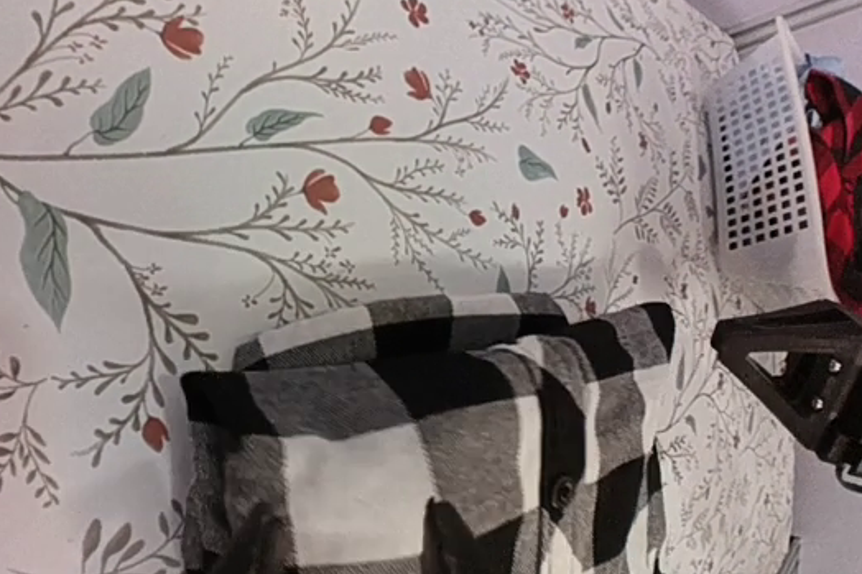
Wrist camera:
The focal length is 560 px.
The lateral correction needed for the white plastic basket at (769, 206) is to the right.
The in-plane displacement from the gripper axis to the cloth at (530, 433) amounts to 6 centimetres right and 4 centimetres down.
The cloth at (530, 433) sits 9 centimetres from the gripper's fingertips.
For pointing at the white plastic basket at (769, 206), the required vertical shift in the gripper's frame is down.
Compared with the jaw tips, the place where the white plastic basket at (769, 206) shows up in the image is higher.
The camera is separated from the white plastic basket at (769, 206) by 36 centimetres.
